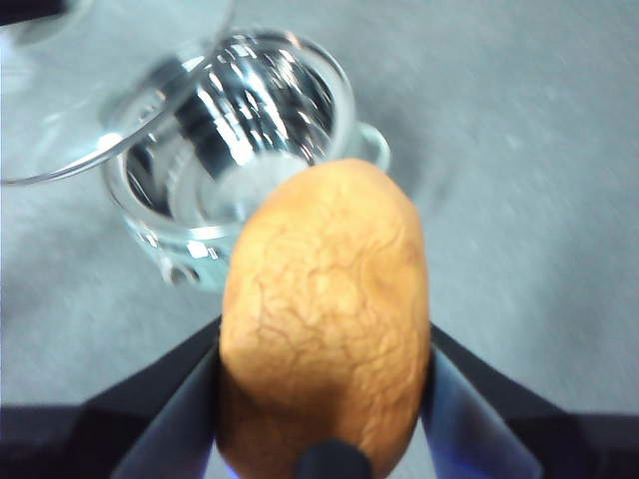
Need depth of the spot at (306, 411) from the camera. A rough figure will do. -> ~9 cm.
How far does the spot at (442, 35) lie from the point of view of this shot? A rough figure will do. -> ~61 cm.
At what distance from the camera does the spot at (198, 408) appear? A rough figure will do. -> ~10 cm.
